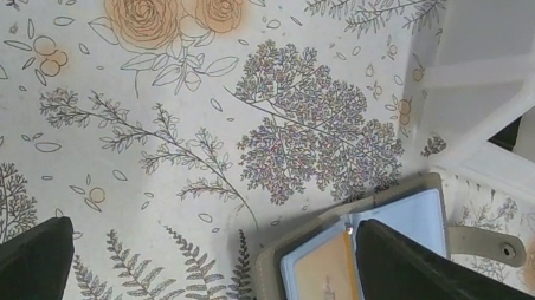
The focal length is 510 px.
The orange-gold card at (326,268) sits 14.9 cm from the gripper's fingertips.
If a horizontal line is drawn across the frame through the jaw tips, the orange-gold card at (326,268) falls below it.
